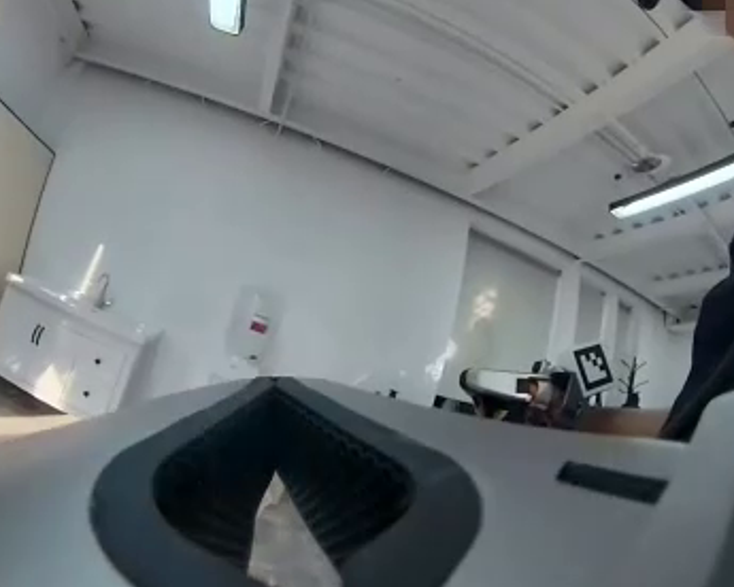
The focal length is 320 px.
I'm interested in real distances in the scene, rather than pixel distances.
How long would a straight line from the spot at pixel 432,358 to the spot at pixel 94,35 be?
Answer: Around 4.33 m
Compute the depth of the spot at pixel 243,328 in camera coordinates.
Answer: Around 1.97 m
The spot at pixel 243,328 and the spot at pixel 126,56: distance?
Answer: Around 2.63 m
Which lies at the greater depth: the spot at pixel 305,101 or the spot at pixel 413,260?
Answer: The spot at pixel 413,260
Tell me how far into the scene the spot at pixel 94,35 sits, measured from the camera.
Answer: Around 1.56 m
